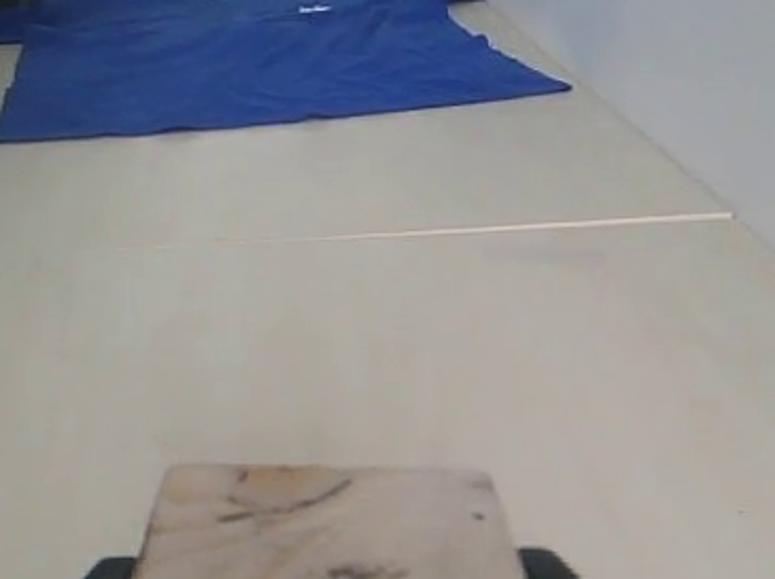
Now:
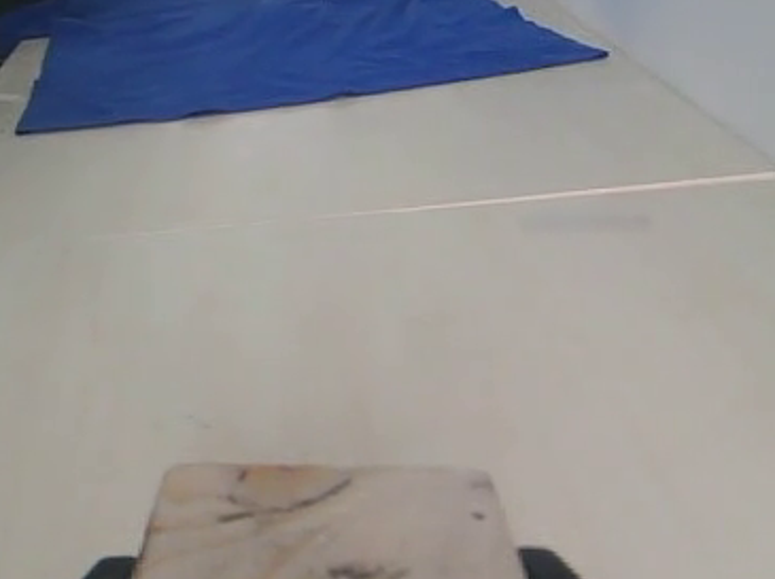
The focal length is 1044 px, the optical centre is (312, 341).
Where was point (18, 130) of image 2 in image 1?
out of view
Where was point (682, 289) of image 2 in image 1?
[636, 325]
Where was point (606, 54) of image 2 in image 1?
[569, 87]
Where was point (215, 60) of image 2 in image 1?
[188, 75]
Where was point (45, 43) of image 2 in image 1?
[18, 50]
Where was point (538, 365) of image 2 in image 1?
[496, 396]
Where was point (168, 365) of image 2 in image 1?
[137, 385]
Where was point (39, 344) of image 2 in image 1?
[8, 359]
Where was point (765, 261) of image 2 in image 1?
[715, 301]
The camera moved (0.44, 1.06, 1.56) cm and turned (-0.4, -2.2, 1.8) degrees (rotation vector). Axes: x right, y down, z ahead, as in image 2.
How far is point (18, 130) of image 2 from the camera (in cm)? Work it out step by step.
Same point in image 1: out of view, so can't triangulate
Depth ≈ 102.7 cm
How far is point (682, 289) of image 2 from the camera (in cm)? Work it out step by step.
Same point in image 1: (636, 325)
Lens distortion: small
Corrected for the turn = (636, 325) rotated by (0.4, 2.2, -1.8) degrees = (680, 307)
Disparity in y = 307 - 289 = 18 px
Pixels from centre = 307 - 341 = -34 px
Depth = (focal length * move down - pixels from centre * move ahead) / disparity = (1044 * 1.06 - (-34) * 1.56) / 18 = (1106.64 - (-53.04)) / 18 = 1159.68 / 18 = 64.4 cm
